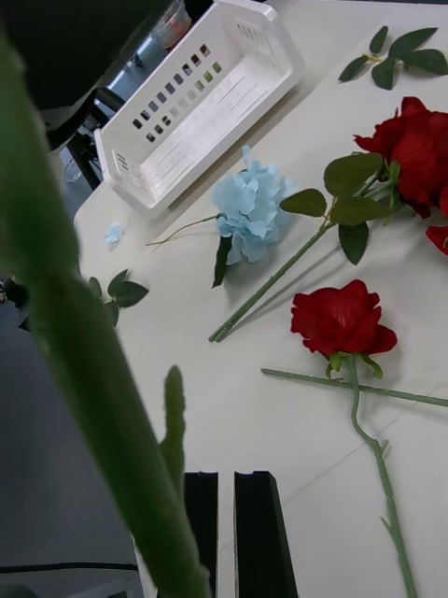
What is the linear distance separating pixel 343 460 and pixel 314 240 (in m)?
0.23

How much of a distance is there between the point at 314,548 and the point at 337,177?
0.32 m

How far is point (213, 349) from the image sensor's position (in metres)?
0.47

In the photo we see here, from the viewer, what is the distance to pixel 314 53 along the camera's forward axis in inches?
24.75

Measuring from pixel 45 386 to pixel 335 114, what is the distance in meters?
2.22

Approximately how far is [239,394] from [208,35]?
69.3 cm

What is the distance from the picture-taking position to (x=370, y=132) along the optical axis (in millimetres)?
470

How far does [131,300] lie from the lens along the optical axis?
0.63 m

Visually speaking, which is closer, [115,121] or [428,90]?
[428,90]

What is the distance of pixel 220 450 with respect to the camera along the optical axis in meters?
0.40

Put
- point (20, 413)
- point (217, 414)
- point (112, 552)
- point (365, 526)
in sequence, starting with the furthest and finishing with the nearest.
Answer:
point (20, 413) > point (112, 552) > point (217, 414) > point (365, 526)

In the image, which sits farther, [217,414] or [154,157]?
[154,157]

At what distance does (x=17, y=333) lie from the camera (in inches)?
110.09

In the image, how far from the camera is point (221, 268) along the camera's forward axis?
48.5 centimetres

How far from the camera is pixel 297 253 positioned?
41.5cm

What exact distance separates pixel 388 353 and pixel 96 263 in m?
0.62

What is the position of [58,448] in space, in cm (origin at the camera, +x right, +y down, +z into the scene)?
(-82.1, 75.3, 185.7)

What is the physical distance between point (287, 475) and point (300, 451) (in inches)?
0.98

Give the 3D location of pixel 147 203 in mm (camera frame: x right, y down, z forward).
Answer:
(-131, -176, 663)

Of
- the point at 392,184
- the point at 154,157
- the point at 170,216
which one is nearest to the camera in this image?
the point at 392,184

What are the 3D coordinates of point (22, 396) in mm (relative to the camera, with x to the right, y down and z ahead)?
(-1247, 612, 2311)

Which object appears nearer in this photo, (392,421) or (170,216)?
(392,421)

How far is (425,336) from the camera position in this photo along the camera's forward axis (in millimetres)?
323
